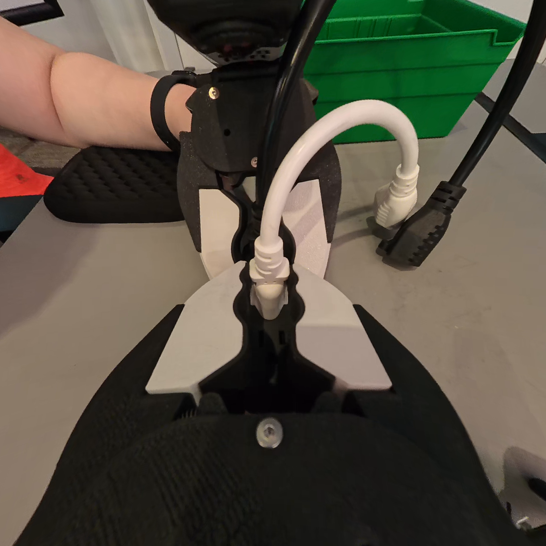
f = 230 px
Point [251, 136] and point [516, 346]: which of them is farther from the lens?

Point [516, 346].

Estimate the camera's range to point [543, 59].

212 cm.

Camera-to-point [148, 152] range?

27 cm.

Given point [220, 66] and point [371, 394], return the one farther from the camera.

Point [220, 66].

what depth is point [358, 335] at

8 cm.

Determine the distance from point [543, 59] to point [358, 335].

378 cm.

